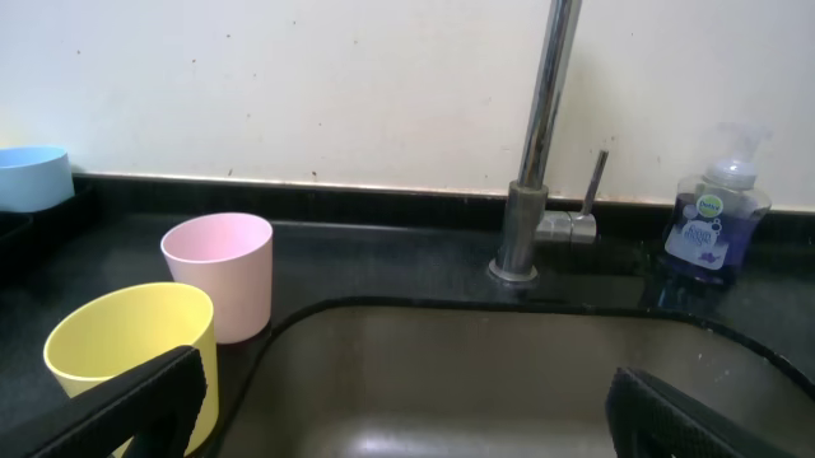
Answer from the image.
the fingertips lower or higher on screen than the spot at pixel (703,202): lower
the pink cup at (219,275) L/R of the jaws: left
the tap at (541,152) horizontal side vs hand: right
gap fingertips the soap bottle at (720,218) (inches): 16.1
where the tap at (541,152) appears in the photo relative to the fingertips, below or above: above
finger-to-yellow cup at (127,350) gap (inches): 8.5
